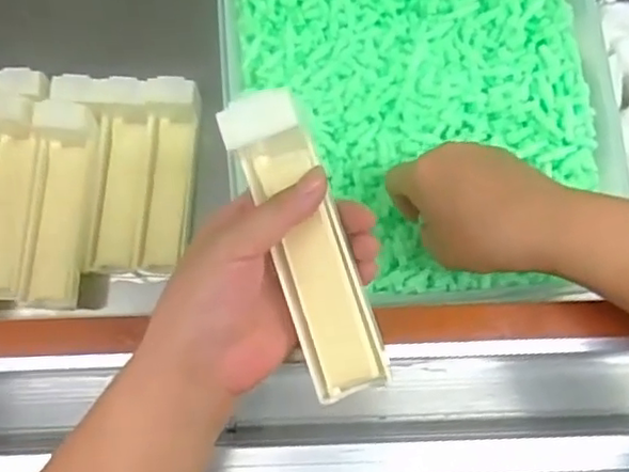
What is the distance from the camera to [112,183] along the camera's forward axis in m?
0.505

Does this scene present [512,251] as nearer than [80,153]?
Yes

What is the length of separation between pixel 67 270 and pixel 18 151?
96mm

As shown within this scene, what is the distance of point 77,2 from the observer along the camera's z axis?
2.096 meters

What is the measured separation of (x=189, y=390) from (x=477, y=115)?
0.287 metres

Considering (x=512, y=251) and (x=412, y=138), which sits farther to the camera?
(x=412, y=138)

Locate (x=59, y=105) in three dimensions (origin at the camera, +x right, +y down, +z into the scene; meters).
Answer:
(-0.178, -0.092, 0.471)

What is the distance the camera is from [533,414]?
19.34 inches

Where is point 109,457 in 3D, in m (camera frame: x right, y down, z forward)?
(-0.088, 0.095, 0.289)

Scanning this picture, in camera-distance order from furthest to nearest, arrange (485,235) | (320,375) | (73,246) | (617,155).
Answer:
1. (73,246)
2. (617,155)
3. (485,235)
4. (320,375)

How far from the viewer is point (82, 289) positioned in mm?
495

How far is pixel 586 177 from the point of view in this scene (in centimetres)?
43.8

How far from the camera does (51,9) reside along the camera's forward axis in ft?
6.734

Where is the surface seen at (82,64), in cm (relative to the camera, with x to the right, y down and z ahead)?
(-76.5, -56.6, 222.2)

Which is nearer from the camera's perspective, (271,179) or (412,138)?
(271,179)

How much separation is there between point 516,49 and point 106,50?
78.72 inches

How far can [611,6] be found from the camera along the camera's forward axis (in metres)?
0.536

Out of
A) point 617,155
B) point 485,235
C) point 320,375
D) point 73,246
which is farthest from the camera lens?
point 73,246

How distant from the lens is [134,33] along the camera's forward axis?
221.4 cm

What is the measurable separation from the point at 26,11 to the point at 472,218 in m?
2.024

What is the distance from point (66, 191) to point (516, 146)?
1.042ft

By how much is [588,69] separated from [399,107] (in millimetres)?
126

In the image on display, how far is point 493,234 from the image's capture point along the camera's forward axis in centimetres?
34.9
